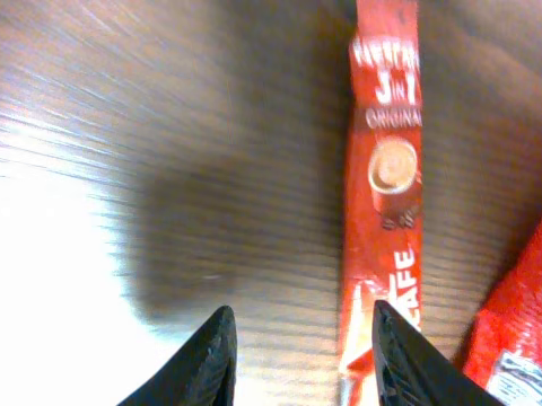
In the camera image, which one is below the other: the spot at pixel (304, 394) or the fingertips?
the spot at pixel (304, 394)
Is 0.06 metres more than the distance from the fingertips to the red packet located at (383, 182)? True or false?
true
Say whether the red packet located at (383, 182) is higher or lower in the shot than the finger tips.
higher
